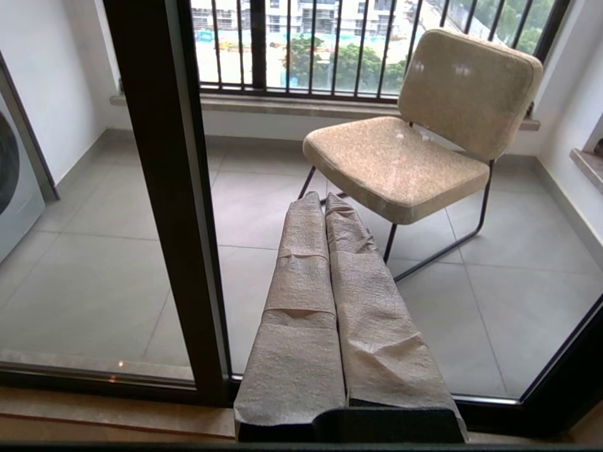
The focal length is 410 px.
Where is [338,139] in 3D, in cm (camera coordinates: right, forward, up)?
(13.9, 158.8, 32.7)

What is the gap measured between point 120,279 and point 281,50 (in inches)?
50.86

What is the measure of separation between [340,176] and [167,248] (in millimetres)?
823

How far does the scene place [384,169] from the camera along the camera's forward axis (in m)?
1.458

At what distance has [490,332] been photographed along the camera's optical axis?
1.372m

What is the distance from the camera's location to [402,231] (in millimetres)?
1730

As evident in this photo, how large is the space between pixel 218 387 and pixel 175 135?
74.8cm

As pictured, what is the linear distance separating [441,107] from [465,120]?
11.6 centimetres

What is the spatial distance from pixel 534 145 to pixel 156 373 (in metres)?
2.015

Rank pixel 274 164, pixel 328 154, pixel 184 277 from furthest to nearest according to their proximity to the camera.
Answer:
pixel 274 164 > pixel 328 154 > pixel 184 277

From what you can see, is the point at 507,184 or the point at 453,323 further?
the point at 507,184

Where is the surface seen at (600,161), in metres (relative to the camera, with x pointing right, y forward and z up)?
(1.193, 1.672, 0.259)

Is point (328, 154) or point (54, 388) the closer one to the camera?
point (54, 388)

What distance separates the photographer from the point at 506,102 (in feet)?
4.586

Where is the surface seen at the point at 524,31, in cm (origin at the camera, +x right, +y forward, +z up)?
(98.3, 184.8, 86.0)

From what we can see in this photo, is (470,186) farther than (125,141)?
No

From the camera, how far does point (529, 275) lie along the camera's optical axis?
1.547 metres

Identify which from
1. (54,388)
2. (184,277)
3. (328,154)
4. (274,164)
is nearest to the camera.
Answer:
(184,277)

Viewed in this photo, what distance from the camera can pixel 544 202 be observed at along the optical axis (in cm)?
185.5

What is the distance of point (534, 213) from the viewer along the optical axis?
1797 millimetres

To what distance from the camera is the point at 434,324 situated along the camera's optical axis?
55.09 inches

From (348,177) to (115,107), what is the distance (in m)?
1.393

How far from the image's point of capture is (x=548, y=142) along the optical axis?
6.606 ft
